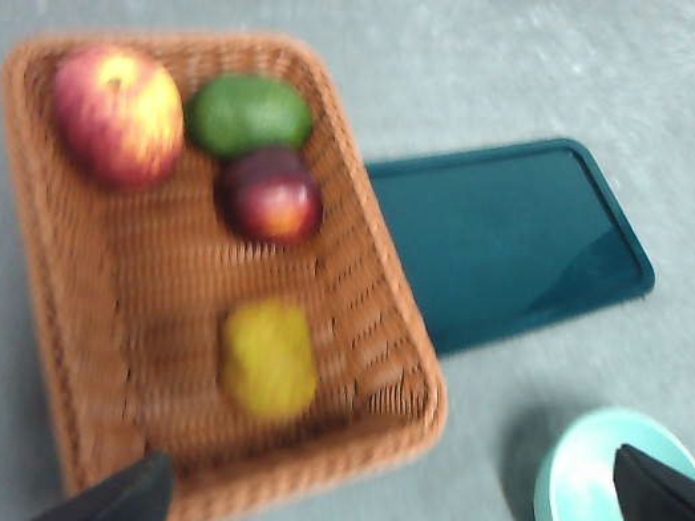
**Question:** Figure out the three-component gripper-frame offset to the teal-green bowl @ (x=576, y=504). Reply in plain English.
**Answer:** Relative to the jaws and in their own frame, the teal-green bowl is 4.9 inches right, 7.7 inches down and 9.6 inches forward.

**Question:** The red-yellow apple @ (x=117, y=100) is how far from the camera? Reply in plain English.
**Answer:** The red-yellow apple @ (x=117, y=100) appears at a camera distance of 13.3 inches.

**Question:** In gripper terms, how much left/right and up/down until the tool tip points at the red-yellow apple @ (x=117, y=100)? Reply in plain English.
**Answer:** In the wrist camera view, aligning the jaws with the red-yellow apple @ (x=117, y=100) takes a move of 6.1 inches left and 2.7 inches up.

